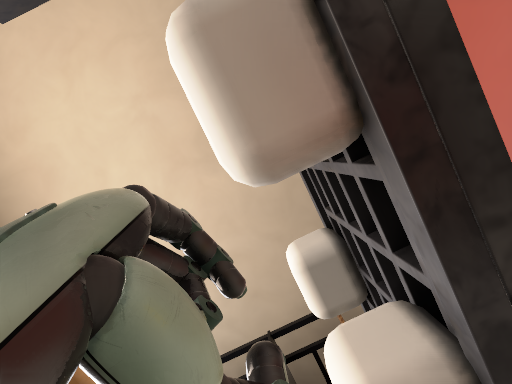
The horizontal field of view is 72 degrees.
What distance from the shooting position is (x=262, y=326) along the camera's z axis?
265.5cm

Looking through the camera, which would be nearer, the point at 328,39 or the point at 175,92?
the point at 328,39

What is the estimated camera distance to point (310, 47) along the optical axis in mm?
252

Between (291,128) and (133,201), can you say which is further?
(291,128)

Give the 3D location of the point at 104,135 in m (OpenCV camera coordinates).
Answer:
(-1.069, -0.399, 2.499)

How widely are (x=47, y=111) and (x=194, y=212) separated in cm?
124.1

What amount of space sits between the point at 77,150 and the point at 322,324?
2.190 metres

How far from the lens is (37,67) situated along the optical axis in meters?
2.447

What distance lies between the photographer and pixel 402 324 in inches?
13.82

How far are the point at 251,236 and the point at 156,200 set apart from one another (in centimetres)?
248.3

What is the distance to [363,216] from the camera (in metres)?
0.498

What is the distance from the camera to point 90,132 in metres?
2.496

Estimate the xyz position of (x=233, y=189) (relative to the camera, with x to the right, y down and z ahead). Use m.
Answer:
(-0.162, -0.018, 2.552)

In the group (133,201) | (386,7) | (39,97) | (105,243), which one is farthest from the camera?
(39,97)

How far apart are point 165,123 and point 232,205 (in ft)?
2.458

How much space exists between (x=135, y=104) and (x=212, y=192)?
817 millimetres

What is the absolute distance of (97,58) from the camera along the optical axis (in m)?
2.448

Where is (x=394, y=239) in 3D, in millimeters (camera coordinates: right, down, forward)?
(159, 55, 407)

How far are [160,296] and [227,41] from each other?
217 mm

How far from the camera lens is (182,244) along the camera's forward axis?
0.499ft

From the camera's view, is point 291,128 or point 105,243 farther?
point 291,128

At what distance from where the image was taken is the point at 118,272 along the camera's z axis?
0.075m

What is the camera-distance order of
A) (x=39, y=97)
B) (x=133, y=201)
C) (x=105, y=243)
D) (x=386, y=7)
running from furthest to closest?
(x=39, y=97), (x=386, y=7), (x=133, y=201), (x=105, y=243)
